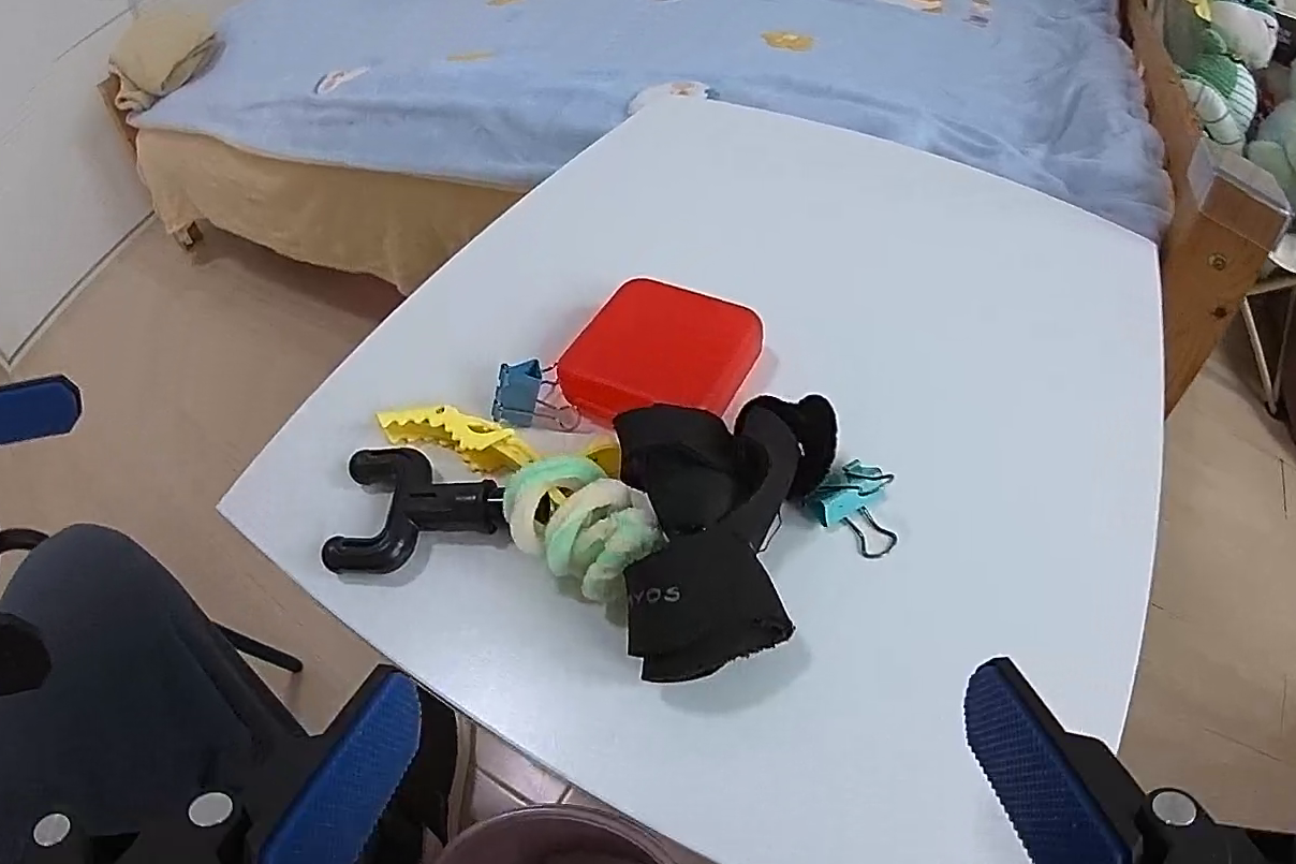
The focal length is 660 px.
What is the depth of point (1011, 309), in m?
0.27
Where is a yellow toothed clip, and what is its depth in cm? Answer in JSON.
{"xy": [447, 435], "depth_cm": 23.7}
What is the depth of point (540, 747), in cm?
18.0
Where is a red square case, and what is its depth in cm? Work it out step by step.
Pixel: (662, 349)
Opposite edges: (574, 338), (742, 386)
Size in the image = √((742 − 574)² + (386 − 338)²) = 175 px
Real size ≈ 6.6 cm
Depth = focal length × real size / size in the image = 660 × 6.6 / 175 = 24.9 cm
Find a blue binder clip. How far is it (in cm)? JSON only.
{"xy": [523, 392], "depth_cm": 23.3}
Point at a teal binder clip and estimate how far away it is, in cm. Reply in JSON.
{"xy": [844, 499], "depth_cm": 21.1}
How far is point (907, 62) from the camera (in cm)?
62.7
